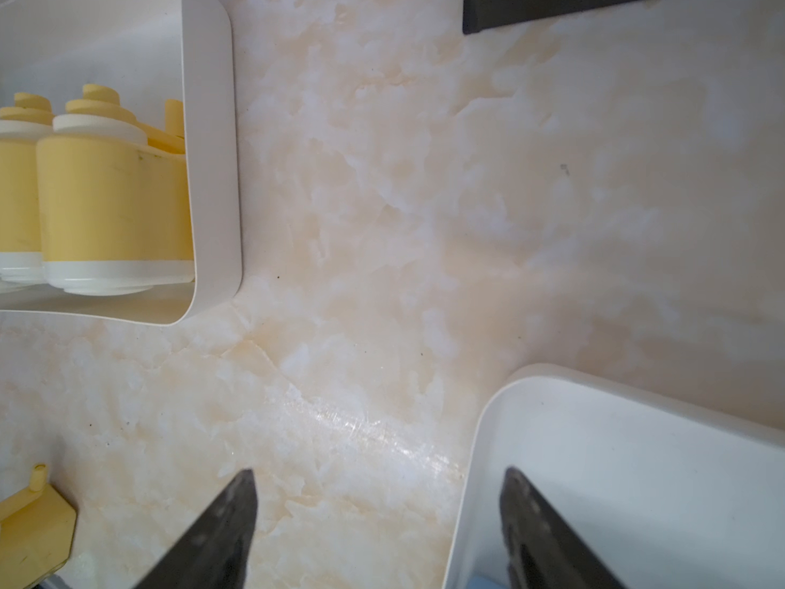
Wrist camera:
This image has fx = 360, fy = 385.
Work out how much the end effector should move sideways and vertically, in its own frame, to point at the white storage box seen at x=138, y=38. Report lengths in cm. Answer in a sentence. The gripper should go 16.5 centimetres to the left and 12.4 centimetres up.
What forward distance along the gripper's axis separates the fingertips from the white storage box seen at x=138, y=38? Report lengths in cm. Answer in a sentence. The remaining forward travel before the fingers are even with the white storage box seen at x=138, y=38 is 22.5 centimetres.
